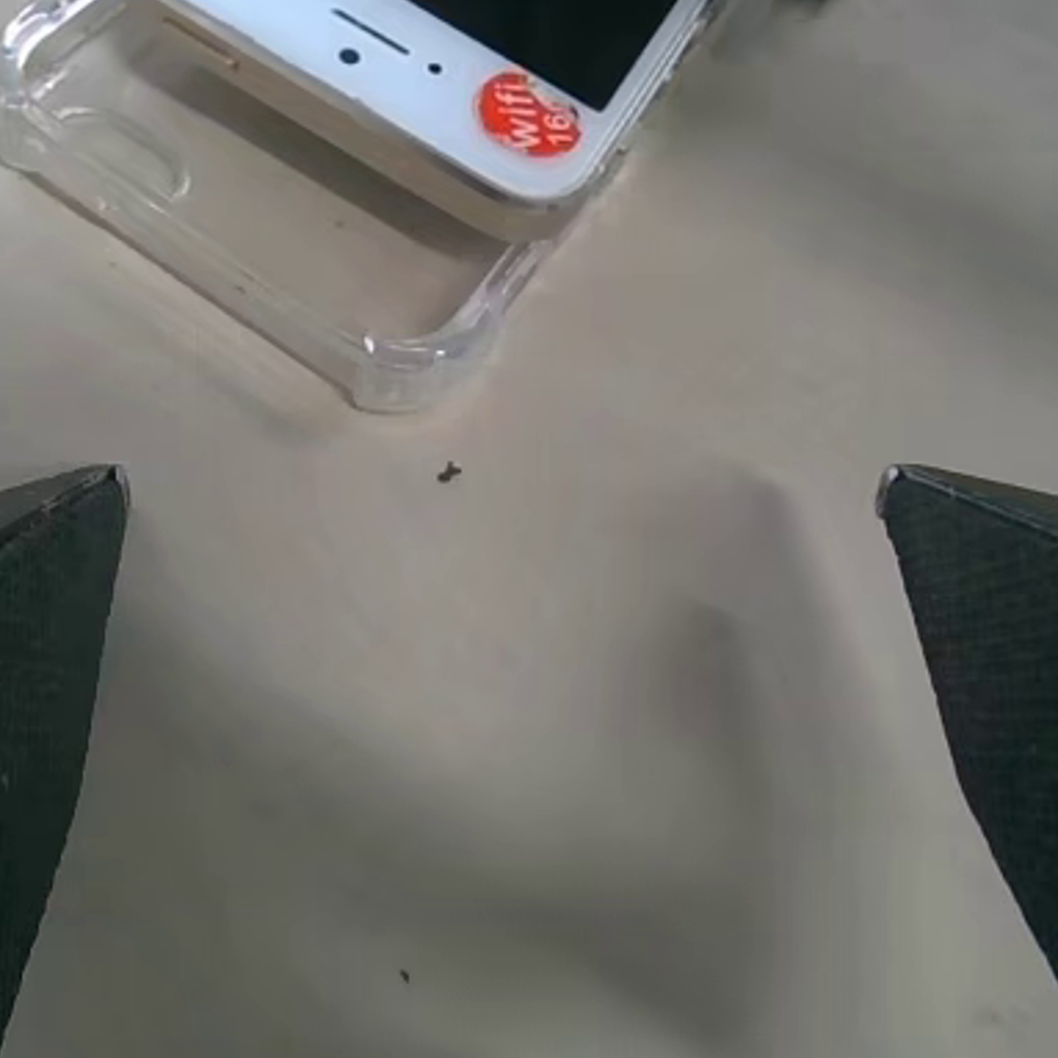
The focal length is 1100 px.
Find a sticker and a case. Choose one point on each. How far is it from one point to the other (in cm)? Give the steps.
Sticker: at (517, 114), depth ≈ 11.6 cm
Case: at (382, 294), depth ≈ 12.2 cm
Difference in the image plane ≈ 2.3 cm
Depth difference = 12.2 − 11.6 = 0.6 cm
Straight-line distance = √(difference in the image plane² + depth difference²) = √(2.3² + 0.6²) = 2.4 cm
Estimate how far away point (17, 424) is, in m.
0.111
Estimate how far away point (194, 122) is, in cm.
12.8
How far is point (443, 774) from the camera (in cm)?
10.2
